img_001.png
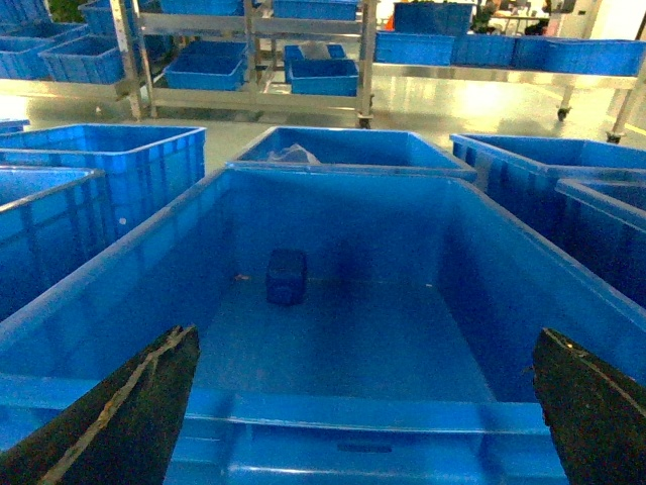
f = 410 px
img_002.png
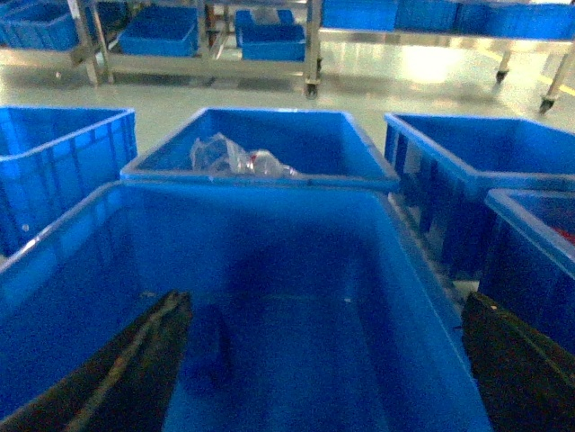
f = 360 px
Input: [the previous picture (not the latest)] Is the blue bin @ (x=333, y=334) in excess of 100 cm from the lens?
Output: No
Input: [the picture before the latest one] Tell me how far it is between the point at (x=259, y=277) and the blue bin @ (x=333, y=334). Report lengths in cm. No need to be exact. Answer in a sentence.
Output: It's about 16 cm.
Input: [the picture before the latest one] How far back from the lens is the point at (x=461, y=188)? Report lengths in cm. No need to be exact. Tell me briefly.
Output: 49 cm, roughly.
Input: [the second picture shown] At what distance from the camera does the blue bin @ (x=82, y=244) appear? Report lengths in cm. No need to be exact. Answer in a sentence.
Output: It's 35 cm away.
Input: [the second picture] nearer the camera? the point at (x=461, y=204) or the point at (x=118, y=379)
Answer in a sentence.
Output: The point at (x=118, y=379) is closer to the camera.
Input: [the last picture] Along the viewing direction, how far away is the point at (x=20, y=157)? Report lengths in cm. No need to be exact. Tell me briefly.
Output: 49 cm.
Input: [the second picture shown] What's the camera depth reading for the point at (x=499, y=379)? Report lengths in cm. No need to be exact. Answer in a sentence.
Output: I'd say 8 cm.
